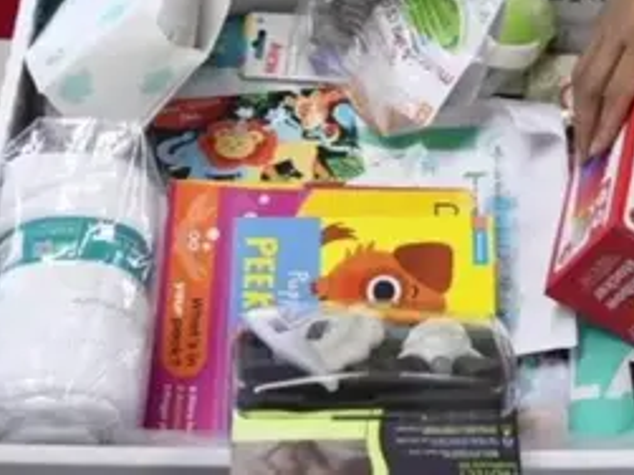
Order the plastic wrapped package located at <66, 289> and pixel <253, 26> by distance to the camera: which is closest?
the plastic wrapped package located at <66, 289>
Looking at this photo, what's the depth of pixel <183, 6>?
approx. 1.77 metres
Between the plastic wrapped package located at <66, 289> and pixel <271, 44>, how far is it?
approx. 0.33 metres
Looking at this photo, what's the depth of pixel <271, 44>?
approx. 1.87 metres
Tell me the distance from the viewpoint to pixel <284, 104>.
approx. 1.84 metres
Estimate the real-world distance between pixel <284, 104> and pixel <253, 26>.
approx. 0.07 metres
